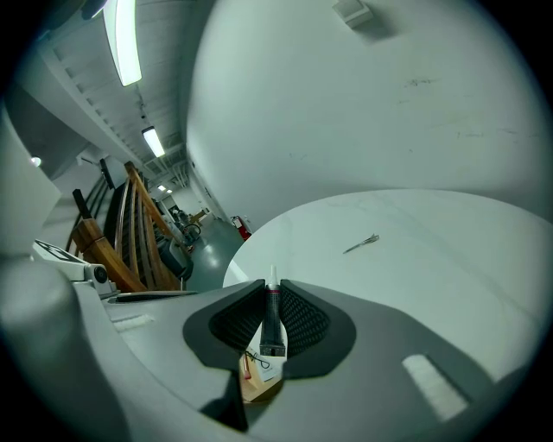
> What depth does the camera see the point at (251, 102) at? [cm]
55.8 centimeters
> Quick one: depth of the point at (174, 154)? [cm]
275.9 centimeters
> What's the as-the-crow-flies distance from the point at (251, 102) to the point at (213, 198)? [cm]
265.8 centimeters
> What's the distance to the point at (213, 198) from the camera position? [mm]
2871 millimeters
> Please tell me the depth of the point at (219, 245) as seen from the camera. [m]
2.422 meters
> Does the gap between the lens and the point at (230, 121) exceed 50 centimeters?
yes
